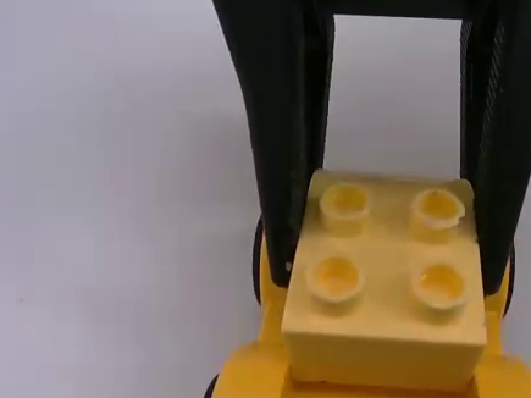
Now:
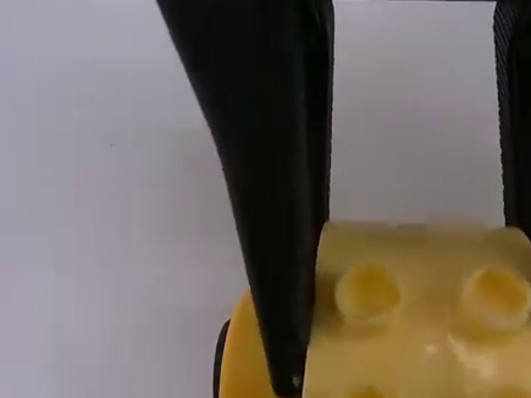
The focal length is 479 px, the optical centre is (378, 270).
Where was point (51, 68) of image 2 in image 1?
[99, 54]
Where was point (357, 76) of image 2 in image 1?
[355, 68]
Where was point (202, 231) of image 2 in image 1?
[219, 171]
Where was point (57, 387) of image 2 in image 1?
[98, 270]
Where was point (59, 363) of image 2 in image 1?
[99, 254]
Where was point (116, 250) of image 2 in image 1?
[148, 181]
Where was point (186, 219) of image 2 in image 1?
[206, 162]
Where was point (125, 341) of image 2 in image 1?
[153, 242]
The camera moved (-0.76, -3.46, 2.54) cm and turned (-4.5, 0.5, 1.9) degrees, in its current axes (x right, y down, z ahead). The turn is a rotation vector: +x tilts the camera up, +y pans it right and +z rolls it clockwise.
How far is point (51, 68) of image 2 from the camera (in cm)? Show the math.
In image 1: (99, 54)
Lens distortion: small
Corrected for the turn = (99, 54) rotated by (4.5, -0.5, -1.9) degrees = (74, 16)
Shift in y = 16 - 68 = -52 px
Pixels from centre = 16 - 270 = -254 px
Depth = (focal length × move down - pixels from centre × move ahead) / shift = (479 × (-3.46) - (-254) × 2.54) / (-52) = (-1657.34 - (-645.16)) / (-52) = -1012.18 / (-52) = 19.5 cm
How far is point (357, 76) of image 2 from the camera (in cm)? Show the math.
In image 1: (355, 68)
Lens distortion: small
Corrected for the turn = (355, 68) rotated by (4.5, -0.5, -1.9) degrees = (342, 23)
Shift in y = 23 - 76 = -53 px
Pixels from centre = 23 - 270 = -247 px
Depth = (focal length × move down - pixels from centre × move ahead) / shift = (479 × (-3.46) - (-247) × 2.54) / (-53) = (-1657.34 - (-627.38)) / (-53) = -1029.96 / (-53) = 19.4 cm
